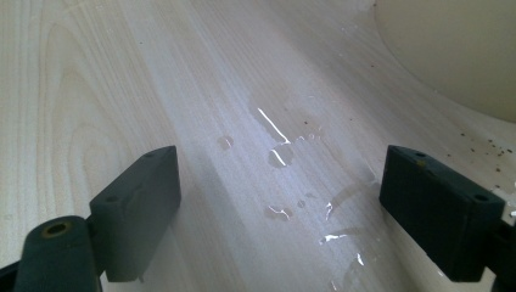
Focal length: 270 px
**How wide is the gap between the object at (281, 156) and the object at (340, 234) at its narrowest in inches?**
1.2

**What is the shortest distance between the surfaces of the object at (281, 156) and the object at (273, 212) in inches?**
0.7

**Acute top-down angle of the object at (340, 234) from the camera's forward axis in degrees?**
77

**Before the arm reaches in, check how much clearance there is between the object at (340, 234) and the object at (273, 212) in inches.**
0.5

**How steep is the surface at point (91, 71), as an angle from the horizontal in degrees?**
0

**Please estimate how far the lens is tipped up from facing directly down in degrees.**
29

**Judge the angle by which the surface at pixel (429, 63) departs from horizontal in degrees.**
87

